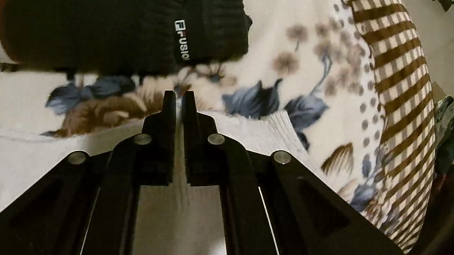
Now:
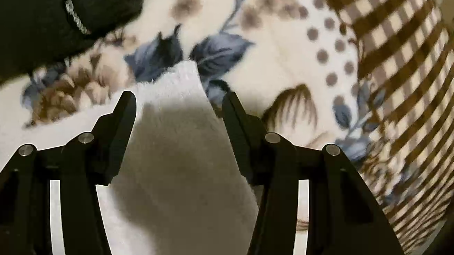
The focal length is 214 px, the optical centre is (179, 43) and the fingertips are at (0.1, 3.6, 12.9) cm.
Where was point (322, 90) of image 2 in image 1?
[360, 148]
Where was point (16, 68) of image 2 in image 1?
[60, 62]
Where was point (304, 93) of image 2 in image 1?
[350, 150]
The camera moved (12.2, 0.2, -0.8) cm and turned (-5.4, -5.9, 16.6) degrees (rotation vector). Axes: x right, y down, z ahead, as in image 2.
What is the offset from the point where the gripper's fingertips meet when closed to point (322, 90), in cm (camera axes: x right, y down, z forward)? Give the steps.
In image 1: (360, 148)
Lens distortion: too large to triangulate
Depth ≈ 14.2 cm
Right of the camera ≈ 11.6 cm
Down from the camera ≈ 3.8 cm
Offset = (right, down, depth) - fingertips = (11.6, 3.8, 14.2) - (0.1, 3.6, 12.9) = (11.5, 0.2, 1.3) cm
Would the fingertips close on that exact spot? no
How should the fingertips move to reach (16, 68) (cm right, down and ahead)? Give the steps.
In image 1: (60, 62)
Lens distortion: too large to triangulate
Depth ≈ 23.4 cm
Right of the camera ≈ -22.9 cm
Down from the camera ≈ 3.5 cm
Offset = (right, down, depth) - fingertips = (-22.9, 3.5, 23.4) - (0.1, 3.6, 12.9) = (-23.0, -0.1, 10.5) cm
Would the fingertips close on that exact spot? no
